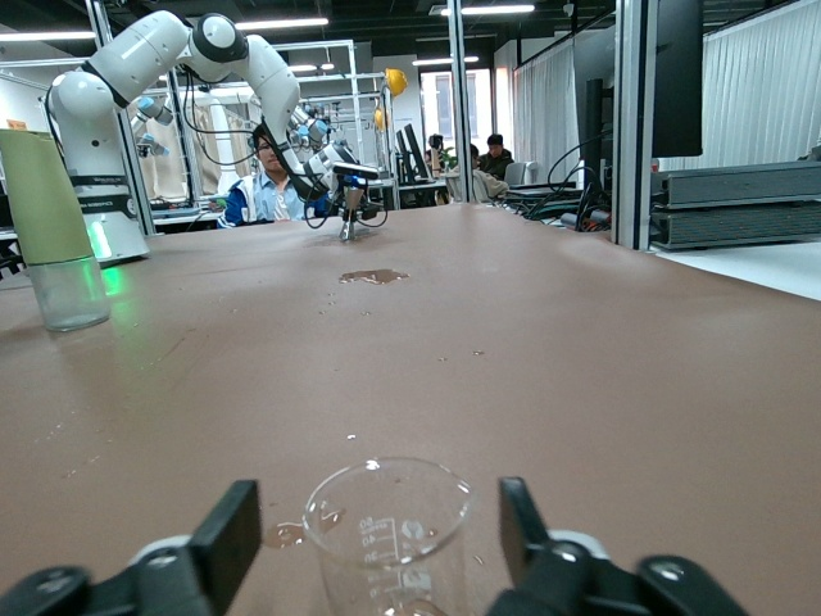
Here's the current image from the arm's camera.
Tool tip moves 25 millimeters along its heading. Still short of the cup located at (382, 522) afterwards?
yes

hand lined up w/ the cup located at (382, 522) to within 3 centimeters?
no

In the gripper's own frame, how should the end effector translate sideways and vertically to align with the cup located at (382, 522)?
3 millimeters left, 43 millimeters down

